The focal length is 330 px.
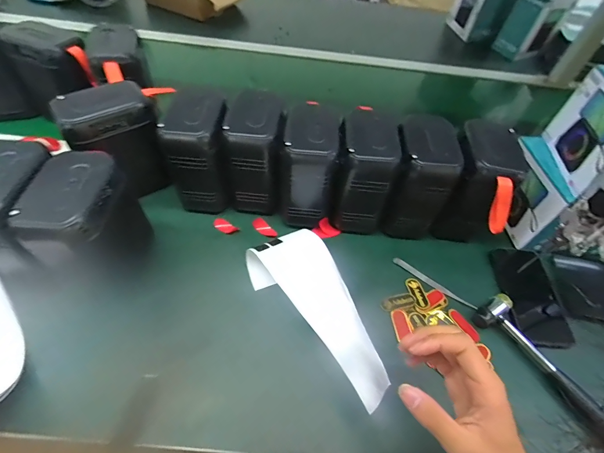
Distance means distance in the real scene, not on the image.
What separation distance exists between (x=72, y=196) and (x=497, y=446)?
0.448 meters

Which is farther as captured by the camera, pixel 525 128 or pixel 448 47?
pixel 448 47

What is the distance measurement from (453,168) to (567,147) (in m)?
0.202

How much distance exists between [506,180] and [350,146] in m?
0.199

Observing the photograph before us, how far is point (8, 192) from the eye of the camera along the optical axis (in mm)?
339

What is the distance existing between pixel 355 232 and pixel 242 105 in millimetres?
256

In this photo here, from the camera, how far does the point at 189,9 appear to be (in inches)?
36.07

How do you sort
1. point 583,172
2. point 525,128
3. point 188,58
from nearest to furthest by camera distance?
point 583,172, point 525,128, point 188,58

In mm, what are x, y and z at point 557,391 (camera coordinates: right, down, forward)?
(307, 199, 394)

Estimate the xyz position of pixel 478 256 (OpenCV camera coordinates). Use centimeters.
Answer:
(27.8, 4.8, 51.4)

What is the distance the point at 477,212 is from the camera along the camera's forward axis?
45.7 centimetres

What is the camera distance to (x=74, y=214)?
0.325 m

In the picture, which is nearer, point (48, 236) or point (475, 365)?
point (475, 365)

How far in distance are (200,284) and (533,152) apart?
537mm

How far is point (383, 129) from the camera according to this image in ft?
1.447

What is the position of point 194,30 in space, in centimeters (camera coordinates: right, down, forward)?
(-33.2, -60.5, 101.1)

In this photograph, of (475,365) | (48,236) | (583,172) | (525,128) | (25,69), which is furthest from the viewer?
(525,128)

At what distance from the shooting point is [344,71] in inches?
39.83

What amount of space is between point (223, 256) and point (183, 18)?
0.862m

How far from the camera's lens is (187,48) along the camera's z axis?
864 millimetres

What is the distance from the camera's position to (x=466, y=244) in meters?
0.518

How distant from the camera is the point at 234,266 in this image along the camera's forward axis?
49.6 centimetres

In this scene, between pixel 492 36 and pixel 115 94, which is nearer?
pixel 115 94
